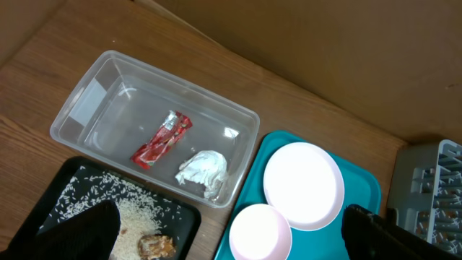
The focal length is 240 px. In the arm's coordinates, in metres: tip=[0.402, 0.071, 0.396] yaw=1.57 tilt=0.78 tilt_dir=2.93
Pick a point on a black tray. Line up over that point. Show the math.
Black tray: at (180, 219)
Where the gripper would land: (189, 206)
Offset right in the picture ≈ -0.015 m
Offset up in the picture ≈ -0.025 m
Picture right, in the arm's axes = (cos(yaw), sin(yaw)) = (cos(1.57), sin(1.57)) = (0.001, 1.000)
Picture up, in the arm's axes = (-sin(yaw), cos(yaw)) = (-1.000, 0.001)
Move = offset right × picture right + offset up × picture up = -0.015 × (0.001, 1.000) + (-0.025) × (-1.000, 0.001) = (0.025, -0.015) m
Target = tip + move = (0.402, 0.071) + (0.025, -0.015) = (0.427, 0.056) m
Distance to move = √(0.025² + (-0.015)²) = 0.029 m
Lined up before moving (within 0.02 m)? 0.029 ≥ 0.02, so no
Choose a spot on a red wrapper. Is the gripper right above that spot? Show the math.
Red wrapper: at (177, 123)
Where the gripper would land: (189, 206)
Offset right in the picture ≈ -0.035 m
Offset up in the picture ≈ 0.161 m
Picture right, in the arm's axes = (cos(yaw), sin(yaw)) = (cos(1.57), sin(1.57)) = (0.001, 1.000)
Picture up, in the arm's axes = (-sin(yaw), cos(yaw)) = (-1.000, 0.001)
Move = offset right × picture right + offset up × picture up = -0.035 × (0.001, 1.000) + 0.161 × (-1.000, 0.001) = (-0.161, -0.035) m
Target = tip + move = (0.402, 0.071) + (-0.161, -0.035) = (0.241, 0.036) m
Distance to move = √((-0.161)² + (-0.035)²) = 0.165 m
Lined up (within 0.02 m)? 0.165 ≥ 0.02, so no
